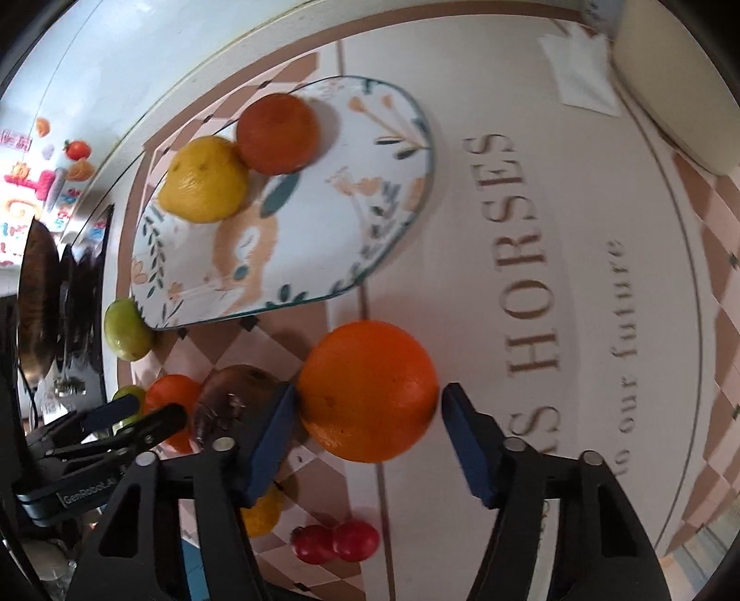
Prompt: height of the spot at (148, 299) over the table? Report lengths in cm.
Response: Its height is 2.1cm.

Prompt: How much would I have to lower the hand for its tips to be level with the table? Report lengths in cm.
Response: I'd estimate 2.6cm.

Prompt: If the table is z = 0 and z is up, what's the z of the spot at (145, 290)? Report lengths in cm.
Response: It's 2.1cm up.

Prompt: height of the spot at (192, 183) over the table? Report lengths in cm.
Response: It's 5.9cm up.

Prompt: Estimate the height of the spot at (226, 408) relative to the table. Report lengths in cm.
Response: It's 5.5cm up.

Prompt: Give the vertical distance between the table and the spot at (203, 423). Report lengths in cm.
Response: It's 6.4cm up.

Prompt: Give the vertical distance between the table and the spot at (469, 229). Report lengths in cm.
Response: Its height is 0.0cm.

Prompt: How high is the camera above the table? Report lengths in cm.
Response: It's 15.1cm up.

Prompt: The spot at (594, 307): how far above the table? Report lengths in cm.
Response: Its height is 0.0cm.

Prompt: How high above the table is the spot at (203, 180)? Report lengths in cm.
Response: Its height is 5.5cm.

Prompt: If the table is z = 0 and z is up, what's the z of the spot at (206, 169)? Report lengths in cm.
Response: It's 5.6cm up.

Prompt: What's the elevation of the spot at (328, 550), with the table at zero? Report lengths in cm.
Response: Its height is 1.8cm.

